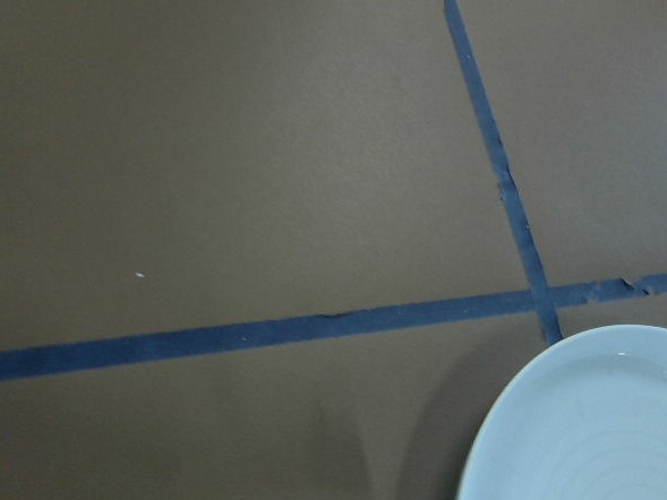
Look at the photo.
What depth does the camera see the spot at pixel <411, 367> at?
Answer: About 21.2 cm.
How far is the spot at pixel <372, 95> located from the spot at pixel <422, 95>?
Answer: About 2.7 cm.
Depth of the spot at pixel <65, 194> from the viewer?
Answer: About 20.1 cm.
